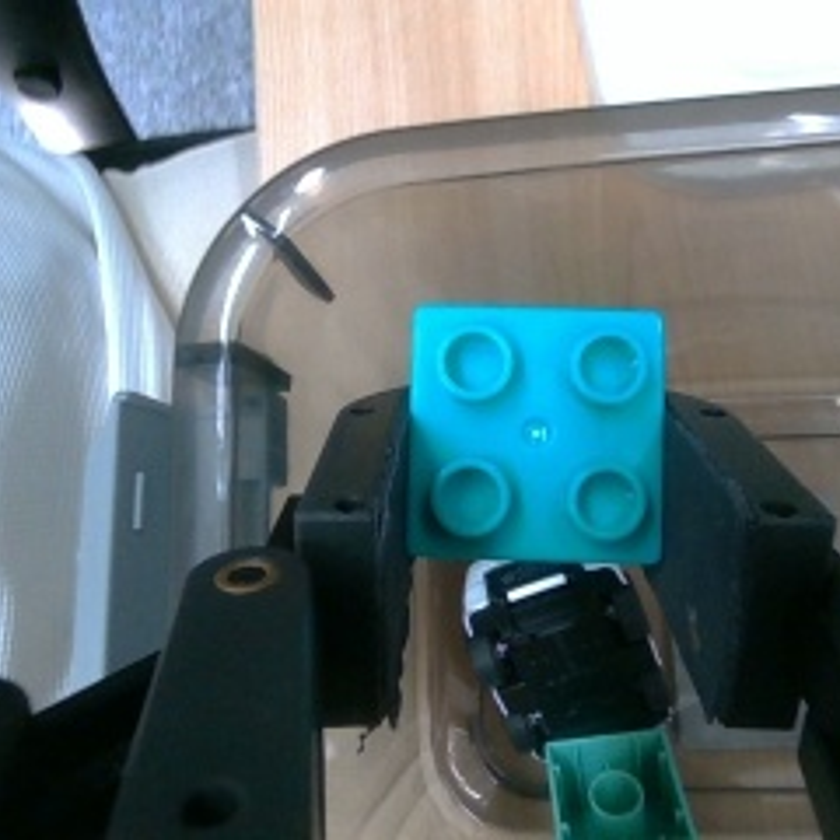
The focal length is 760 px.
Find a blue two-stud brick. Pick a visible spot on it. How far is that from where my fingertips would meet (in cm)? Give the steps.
Where the fingertips would meet: pixel (514, 463), depth ≈ 11.2 cm
Blue two-stud brick: pixel (533, 379), depth ≈ 10.2 cm
Forward = object depth − fingertip depth = 10.2 − 11.2 = -1.0 cm
Right of the fingertips ≈ 0.2 cm
Down from the fingertips ≈ -1.2 cm
Total distance = √(forward² + right² + down²) = √((-1.0)² + 0.2² + (-1.2)²) = 1.6 cm
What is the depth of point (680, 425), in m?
0.093
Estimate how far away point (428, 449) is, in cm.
10.3
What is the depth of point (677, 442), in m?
0.093
